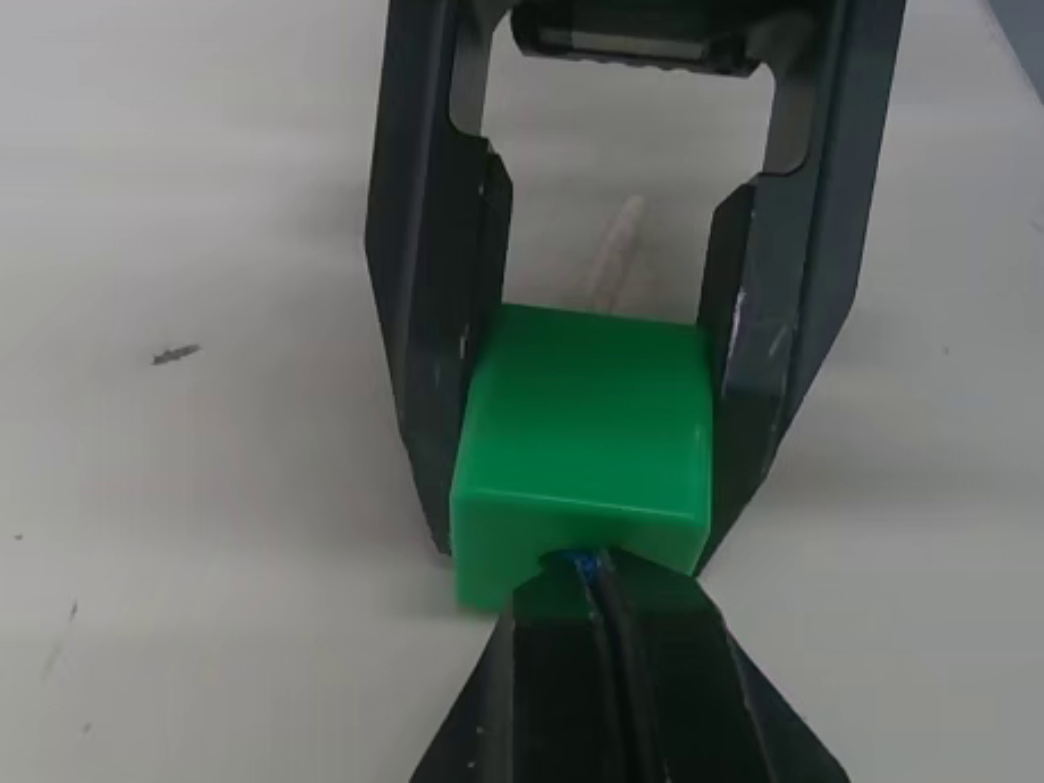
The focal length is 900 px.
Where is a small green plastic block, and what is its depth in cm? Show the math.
Pixel: (586, 452)
Opposite edges: (459, 458), (711, 458)
Span in pixels = 711 - 459 = 252 px
Real span ≈ 2.8 cm
Distance from the camera = focal length * real span / span in pixels = 900 * 2.8 / 252 = 10.0 cm
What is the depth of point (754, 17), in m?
0.11
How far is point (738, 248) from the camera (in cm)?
10.0
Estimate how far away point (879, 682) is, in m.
0.11
